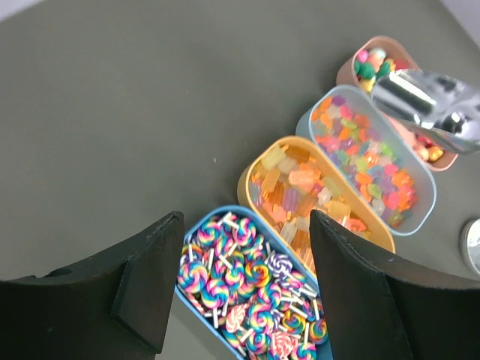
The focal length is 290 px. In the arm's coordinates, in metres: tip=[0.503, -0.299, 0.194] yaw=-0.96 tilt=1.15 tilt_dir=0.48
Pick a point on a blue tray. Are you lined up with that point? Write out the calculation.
Blue tray: at (222, 210)
Spot straight below the gripper: (205, 236)
Error right in the image ≈ 0.012 m
Error up in the image ≈ 0.023 m
Image right, in the arm's axes = (cos(yaw), sin(yaw)) = (cos(-0.96), sin(-0.96)) = (0.574, -0.819)
Image up, in the arm's axes = (-sin(yaw), cos(yaw)) = (0.819, 0.574)
Move = error right · image right + error up · image up = 0.012 · (0.574, -0.819) + 0.023 · (0.819, 0.574) = (0.026, 0.003) m
New position = tip + move = (0.503, -0.299) + (0.026, 0.003) = (0.529, -0.296) m
Length of the move = √(0.026² + 0.003²) = 0.026 m
Lined up (within 0.02 m)? 0.026 ≥ 0.02, so no
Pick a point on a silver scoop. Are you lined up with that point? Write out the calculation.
Silver scoop: at (436, 105)
Spot straight below the gripper: (205, 236)
Error right in the image ≈ 0.178 m
Error up in the image ≈ 0.106 m
Image right, in the arm's axes = (cos(yaw), sin(yaw)) = (cos(-0.96), sin(-0.96)) = (0.574, -0.819)
Image up, in the arm's axes = (-sin(yaw), cos(yaw)) = (0.819, 0.574)
Move = error right · image right + error up · image up = 0.178 · (0.574, -0.819) + 0.106 · (0.819, 0.574) = (0.189, -0.085) m
New position = tip + move = (0.503, -0.299) + (0.189, -0.085) = (0.692, -0.384) m
Length of the move = √(0.189² + (-0.085)²) = 0.207 m
Lined up (within 0.02 m)? 0.207 ≥ 0.02, so no
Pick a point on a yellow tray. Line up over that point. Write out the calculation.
Yellow tray: at (380, 236)
Spot straight below the gripper: (205, 236)
Error right in the image ≈ 0.200 m
Error up in the image ≈ 0.003 m
Image right, in the arm's axes = (cos(yaw), sin(yaw)) = (cos(-0.96), sin(-0.96)) = (0.574, -0.819)
Image up, in the arm's axes = (-sin(yaw), cos(yaw)) = (0.819, 0.574)
Move = error right · image right + error up · image up = 0.200 · (0.574, -0.819) + 0.003 · (0.819, 0.574) = (0.117, -0.162) m
New position = tip + move = (0.503, -0.299) + (0.117, -0.162) = (0.620, -0.461) m
Length of the move = √(0.117² + (-0.162)²) = 0.200 m
Already lined up (within 0.02 m)? 0.200 ≥ 0.02, so no
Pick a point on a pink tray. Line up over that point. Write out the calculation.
Pink tray: at (346, 76)
Spot straight below the gripper: (205, 236)
Error right in the image ≈ 0.169 m
Error up in the image ≈ 0.199 m
Image right, in the arm's axes = (cos(yaw), sin(yaw)) = (cos(-0.96), sin(-0.96)) = (0.574, -0.819)
Image up, in the arm's axes = (-sin(yaw), cos(yaw)) = (0.819, 0.574)
Move = error right · image right + error up · image up = 0.169 · (0.574, -0.819) + 0.199 · (0.819, 0.574) = (0.260, -0.024) m
New position = tip + move = (0.503, -0.299) + (0.260, -0.024) = (0.763, -0.323) m
Length of the move = √(0.260² + (-0.024)²) = 0.261 m
Already lined up (within 0.02 m)? 0.261 ≥ 0.02, so no
